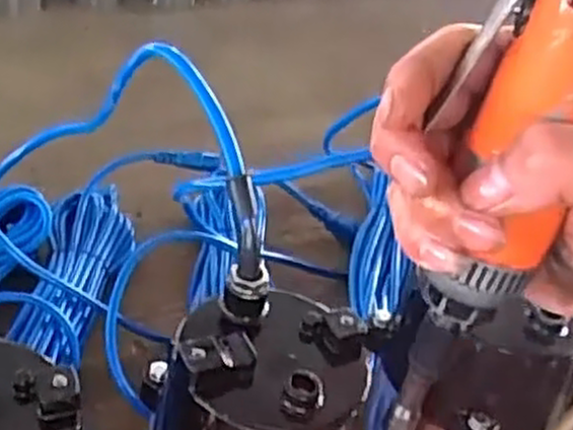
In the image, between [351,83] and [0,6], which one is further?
[351,83]

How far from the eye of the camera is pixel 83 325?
2.048 feet

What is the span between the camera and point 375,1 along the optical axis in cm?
141.8

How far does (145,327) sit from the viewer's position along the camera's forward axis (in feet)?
2.179

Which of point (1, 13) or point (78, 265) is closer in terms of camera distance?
point (78, 265)

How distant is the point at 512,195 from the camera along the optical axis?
25.3 centimetres

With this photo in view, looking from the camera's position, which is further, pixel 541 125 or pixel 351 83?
pixel 351 83

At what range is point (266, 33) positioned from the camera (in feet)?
4.306

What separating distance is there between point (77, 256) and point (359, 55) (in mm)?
805

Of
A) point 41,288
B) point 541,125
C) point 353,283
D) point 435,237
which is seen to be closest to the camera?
point 541,125

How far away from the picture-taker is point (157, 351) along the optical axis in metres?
0.656

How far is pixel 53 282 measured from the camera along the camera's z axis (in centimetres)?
60.6

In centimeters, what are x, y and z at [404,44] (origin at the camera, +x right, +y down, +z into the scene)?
(20.3, -29.9, 140.0)

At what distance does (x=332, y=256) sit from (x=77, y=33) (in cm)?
56.7

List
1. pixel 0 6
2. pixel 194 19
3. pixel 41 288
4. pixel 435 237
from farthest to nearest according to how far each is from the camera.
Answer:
pixel 194 19 > pixel 0 6 > pixel 41 288 > pixel 435 237

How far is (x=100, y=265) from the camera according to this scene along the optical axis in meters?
0.676

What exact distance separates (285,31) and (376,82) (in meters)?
0.175

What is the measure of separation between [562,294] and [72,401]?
0.186 meters

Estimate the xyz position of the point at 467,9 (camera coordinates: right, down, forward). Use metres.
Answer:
(0.336, -0.388, 1.522)

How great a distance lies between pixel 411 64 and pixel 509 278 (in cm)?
8.3

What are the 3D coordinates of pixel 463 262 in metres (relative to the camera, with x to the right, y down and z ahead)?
(0.059, 0.015, 0.279)

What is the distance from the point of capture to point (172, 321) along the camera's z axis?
68.6 centimetres

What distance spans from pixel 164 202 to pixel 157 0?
468 mm
